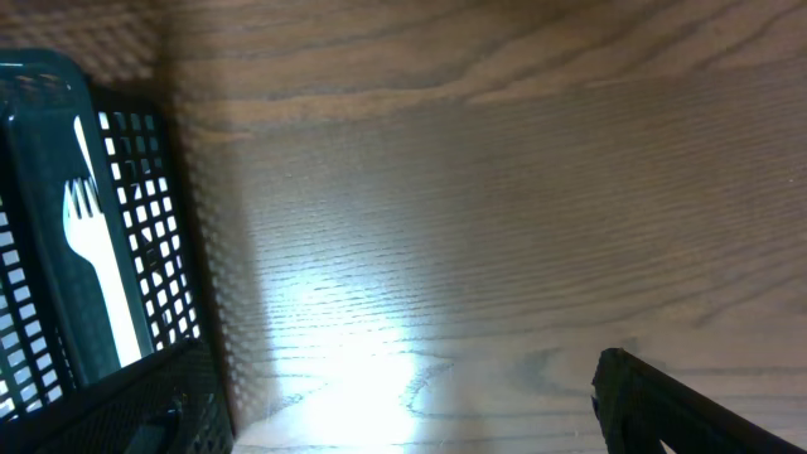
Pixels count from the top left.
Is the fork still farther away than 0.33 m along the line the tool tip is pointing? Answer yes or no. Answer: No.
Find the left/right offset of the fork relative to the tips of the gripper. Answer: Left by 0.205 m.
